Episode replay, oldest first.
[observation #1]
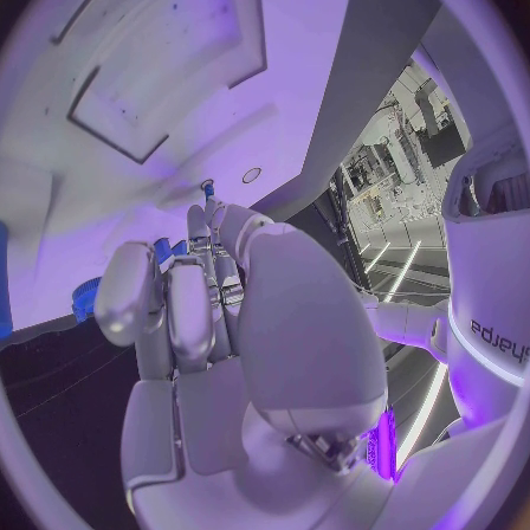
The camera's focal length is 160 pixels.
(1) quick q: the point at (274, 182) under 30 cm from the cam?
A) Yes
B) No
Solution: A)
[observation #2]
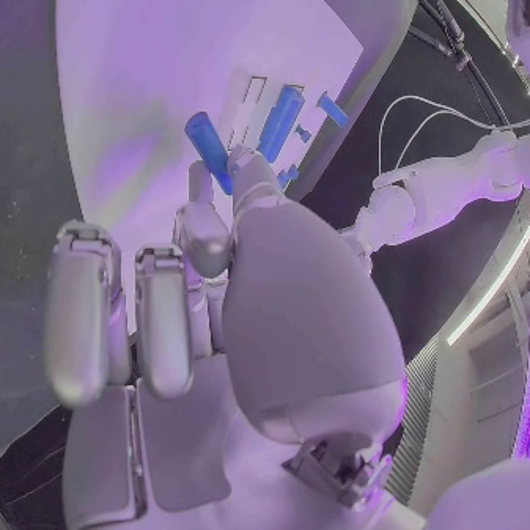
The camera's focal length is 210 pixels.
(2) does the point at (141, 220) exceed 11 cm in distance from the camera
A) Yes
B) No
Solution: A)
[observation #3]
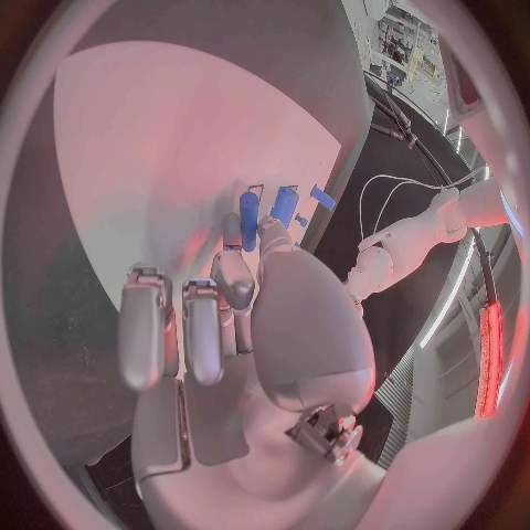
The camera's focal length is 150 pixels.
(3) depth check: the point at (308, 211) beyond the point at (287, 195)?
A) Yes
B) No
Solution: A)
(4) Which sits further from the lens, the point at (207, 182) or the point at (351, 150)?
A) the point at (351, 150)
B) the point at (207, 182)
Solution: A)
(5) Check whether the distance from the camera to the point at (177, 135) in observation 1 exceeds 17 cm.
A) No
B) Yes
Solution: A)
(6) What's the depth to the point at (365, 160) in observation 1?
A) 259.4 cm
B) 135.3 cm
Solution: A)
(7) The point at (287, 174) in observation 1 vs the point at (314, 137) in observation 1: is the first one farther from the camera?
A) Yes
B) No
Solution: A)
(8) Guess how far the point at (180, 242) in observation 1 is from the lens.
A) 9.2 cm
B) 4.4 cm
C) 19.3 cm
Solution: C)
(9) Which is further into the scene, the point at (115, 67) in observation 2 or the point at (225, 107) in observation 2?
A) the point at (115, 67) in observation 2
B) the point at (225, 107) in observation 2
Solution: B)
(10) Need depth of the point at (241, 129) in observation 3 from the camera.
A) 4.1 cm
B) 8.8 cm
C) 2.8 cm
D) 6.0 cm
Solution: B)
